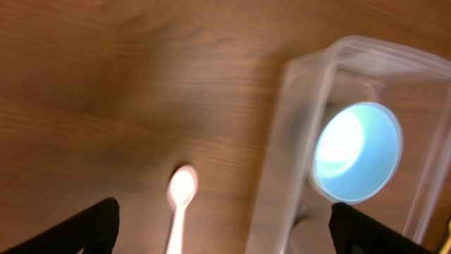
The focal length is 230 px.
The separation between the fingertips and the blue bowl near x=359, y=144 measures 28.6 cm.
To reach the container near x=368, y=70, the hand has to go right.
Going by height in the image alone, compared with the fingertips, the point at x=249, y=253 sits lower.
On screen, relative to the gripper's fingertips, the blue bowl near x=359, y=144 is higher.
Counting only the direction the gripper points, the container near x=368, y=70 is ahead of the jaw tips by 24.1 cm.
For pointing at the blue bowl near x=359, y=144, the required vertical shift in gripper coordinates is down.
